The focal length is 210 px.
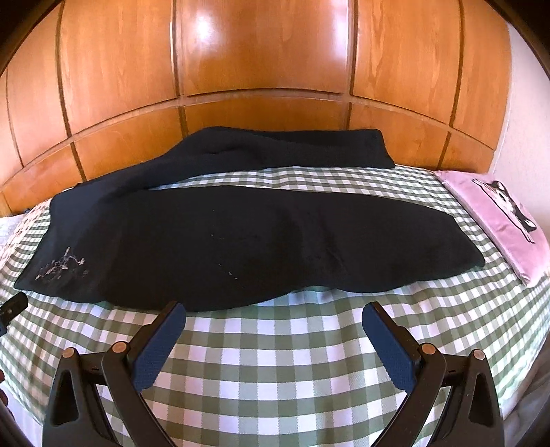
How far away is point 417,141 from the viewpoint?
0.446 meters

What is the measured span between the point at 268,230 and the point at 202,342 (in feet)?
0.495

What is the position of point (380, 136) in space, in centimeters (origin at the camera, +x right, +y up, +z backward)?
(26.4, 23.9, -42.2)

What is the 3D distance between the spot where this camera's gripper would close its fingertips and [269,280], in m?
0.076

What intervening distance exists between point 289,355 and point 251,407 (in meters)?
0.055

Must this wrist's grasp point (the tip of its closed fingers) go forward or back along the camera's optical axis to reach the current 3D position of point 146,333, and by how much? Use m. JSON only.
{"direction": "back", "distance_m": 0.056}

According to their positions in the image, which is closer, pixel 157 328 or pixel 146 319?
pixel 157 328

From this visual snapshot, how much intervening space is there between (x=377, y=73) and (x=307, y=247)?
0.454 metres

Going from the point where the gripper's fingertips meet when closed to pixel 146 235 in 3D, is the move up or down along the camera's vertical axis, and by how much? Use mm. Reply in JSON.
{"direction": "up", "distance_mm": 36}

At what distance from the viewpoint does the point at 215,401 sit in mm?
118

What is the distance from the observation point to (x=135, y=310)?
0.178 m

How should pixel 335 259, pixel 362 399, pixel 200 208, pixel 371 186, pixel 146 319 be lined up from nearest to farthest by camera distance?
pixel 362 399
pixel 146 319
pixel 335 259
pixel 200 208
pixel 371 186

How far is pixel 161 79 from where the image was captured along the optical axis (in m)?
0.319

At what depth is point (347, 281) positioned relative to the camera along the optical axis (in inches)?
7.88

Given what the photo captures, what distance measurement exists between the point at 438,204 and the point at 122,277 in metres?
0.555

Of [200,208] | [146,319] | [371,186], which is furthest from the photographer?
[371,186]

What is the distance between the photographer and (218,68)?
32.7 cm

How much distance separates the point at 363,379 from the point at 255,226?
0.680 ft

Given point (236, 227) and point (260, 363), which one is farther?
point (236, 227)

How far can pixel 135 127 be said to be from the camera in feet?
1.263

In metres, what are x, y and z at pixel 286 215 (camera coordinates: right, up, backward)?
(0.018, 0.025, -0.277)

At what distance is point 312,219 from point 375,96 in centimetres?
38.1

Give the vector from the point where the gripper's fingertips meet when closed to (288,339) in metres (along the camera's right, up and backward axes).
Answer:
(0.012, -0.053, -0.032)

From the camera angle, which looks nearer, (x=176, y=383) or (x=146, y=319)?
(x=176, y=383)

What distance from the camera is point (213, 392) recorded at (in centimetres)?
12.4

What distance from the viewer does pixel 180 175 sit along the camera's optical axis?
351 millimetres

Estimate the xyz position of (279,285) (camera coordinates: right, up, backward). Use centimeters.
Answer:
(0.7, -4.9, -19.9)
